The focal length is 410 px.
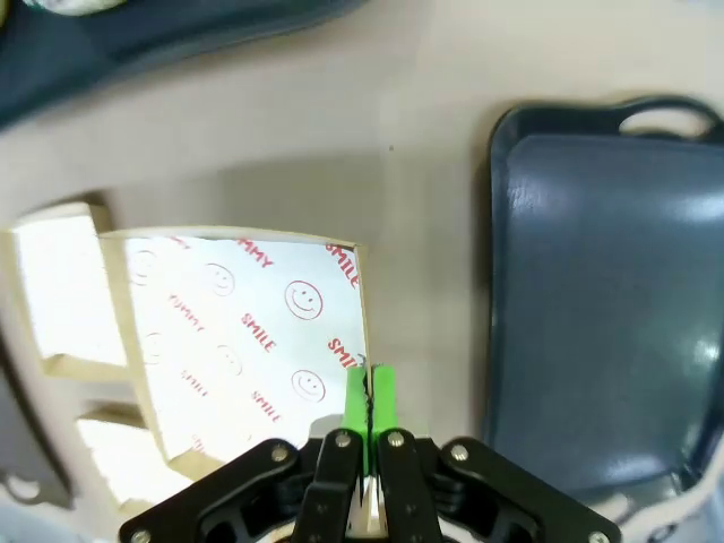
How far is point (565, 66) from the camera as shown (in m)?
0.22

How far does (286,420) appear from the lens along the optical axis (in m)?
0.18

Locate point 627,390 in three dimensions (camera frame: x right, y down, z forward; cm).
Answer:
(23.0, 9.5, 29.9)

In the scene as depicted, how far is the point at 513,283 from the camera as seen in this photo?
10.68 inches

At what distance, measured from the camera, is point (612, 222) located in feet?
0.83

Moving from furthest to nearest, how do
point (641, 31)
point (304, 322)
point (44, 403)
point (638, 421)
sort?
1. point (44, 403)
2. point (638, 421)
3. point (641, 31)
4. point (304, 322)

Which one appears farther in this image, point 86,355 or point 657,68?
point 86,355

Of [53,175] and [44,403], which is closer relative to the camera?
[53,175]

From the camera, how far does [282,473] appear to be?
0.297ft

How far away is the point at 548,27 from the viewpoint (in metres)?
0.21

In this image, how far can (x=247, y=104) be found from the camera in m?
0.24

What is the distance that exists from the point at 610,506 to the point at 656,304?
0.24 m

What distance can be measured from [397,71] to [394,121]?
3.3 centimetres

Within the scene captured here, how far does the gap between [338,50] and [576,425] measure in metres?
0.35

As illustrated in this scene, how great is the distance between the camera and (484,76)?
230mm

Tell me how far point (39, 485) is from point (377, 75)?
66.2 cm

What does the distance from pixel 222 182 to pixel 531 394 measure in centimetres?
28.1

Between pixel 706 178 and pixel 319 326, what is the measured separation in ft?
1.02

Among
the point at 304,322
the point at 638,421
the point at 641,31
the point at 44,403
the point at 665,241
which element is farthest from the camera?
the point at 44,403

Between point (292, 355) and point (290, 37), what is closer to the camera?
point (292, 355)

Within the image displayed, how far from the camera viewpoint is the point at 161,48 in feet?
0.75

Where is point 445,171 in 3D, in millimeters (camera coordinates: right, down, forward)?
(52, -71, 253)

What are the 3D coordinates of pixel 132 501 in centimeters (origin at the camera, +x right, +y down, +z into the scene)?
(-26.4, 25.1, 37.1)
